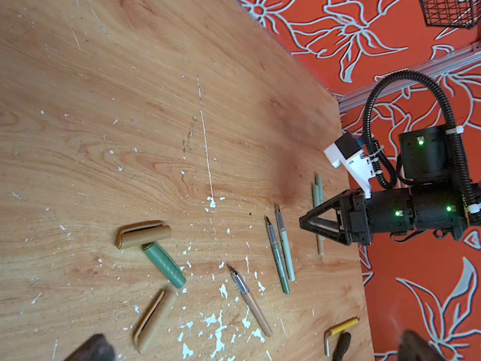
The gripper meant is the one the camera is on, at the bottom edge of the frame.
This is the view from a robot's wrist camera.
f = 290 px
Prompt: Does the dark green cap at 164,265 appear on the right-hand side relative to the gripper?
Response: no

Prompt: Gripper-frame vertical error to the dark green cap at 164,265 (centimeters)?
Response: down: 11.9 centimeters

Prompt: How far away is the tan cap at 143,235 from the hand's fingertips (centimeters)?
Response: 22.3 centimeters

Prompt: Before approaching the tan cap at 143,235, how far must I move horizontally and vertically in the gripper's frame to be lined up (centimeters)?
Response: left: 10.4 centimeters, then down: 8.6 centimeters

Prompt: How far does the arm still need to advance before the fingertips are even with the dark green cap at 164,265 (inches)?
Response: 6.9 inches

